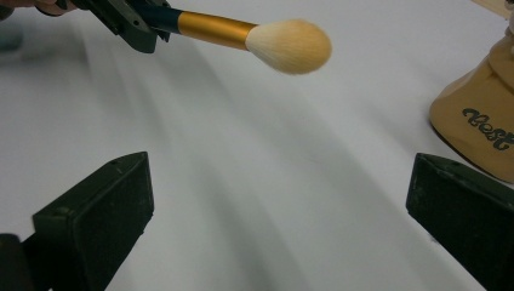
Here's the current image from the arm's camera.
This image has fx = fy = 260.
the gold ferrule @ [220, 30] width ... 0.013 m.
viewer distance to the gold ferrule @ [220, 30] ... 0.128 m.
